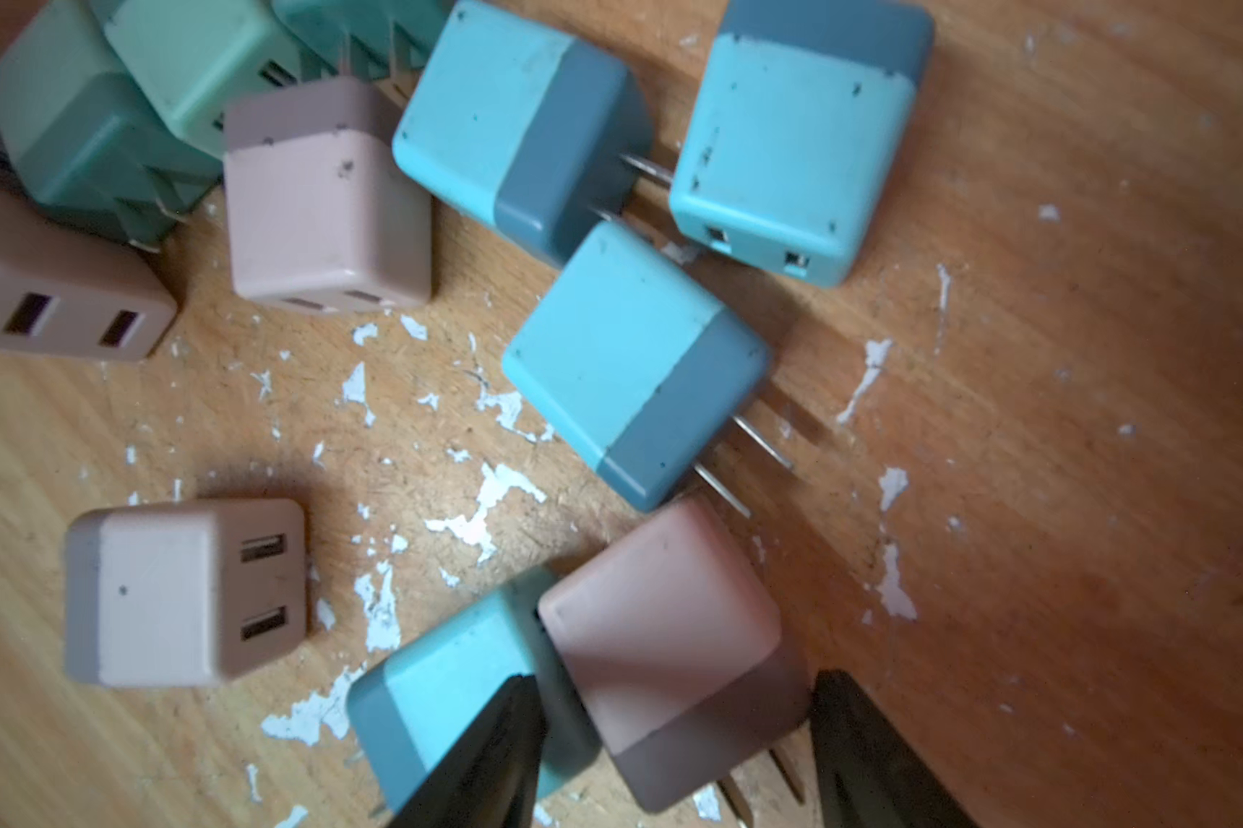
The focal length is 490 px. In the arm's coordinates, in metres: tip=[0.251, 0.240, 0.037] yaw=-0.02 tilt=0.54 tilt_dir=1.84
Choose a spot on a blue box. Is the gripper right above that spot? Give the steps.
Blue box: at (630, 359)
Spot straight below the gripper: (678, 699)
Gap right in the image ≈ -0.009 m
Gap up in the image ≈ 0.063 m
Image right, in the arm's axes = (cos(yaw), sin(yaw)) = (cos(-0.02), sin(-0.02)) = (1.000, -0.020)
Image up, in the arm's axes = (-sin(yaw), cos(yaw)) = (0.020, 1.000)
Move = gap right × image right + gap up × image up = -0.009 × (1.000, -0.020) + 0.063 × (0.020, 1.000) = (-0.008, 0.063) m
Goal = tip + move = (0.251, 0.240) + (-0.008, 0.063) = (0.243, 0.303) m
Length of the move = √((-0.008)² + 0.063²) = 0.064 m
Lined up (within 0.02 m)? 0.064 ≥ 0.02, so no
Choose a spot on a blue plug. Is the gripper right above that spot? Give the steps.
Blue plug: at (525, 121)
Spot straight below the gripper: (678, 699)
Gap right in the image ≈ -0.032 m
Gap up in the image ≈ 0.109 m
Image right, in the arm's axes = (cos(yaw), sin(yaw)) = (cos(-0.02), sin(-0.02)) = (1.000, -0.020)
Image up, in the arm's axes = (-sin(yaw), cos(yaw)) = (0.020, 1.000)
Move = gap right × image right + gap up × image up = -0.032 × (1.000, -0.020) + 0.109 × (0.020, 1.000) = (-0.030, 0.110) m
Goal = tip + move = (0.251, 0.240) + (-0.030, 0.110) = (0.221, 0.350) m
Length of the move = √((-0.030)² + 0.110²) = 0.114 m
Lined up (within 0.02 m)? 0.114 ≥ 0.02, so no
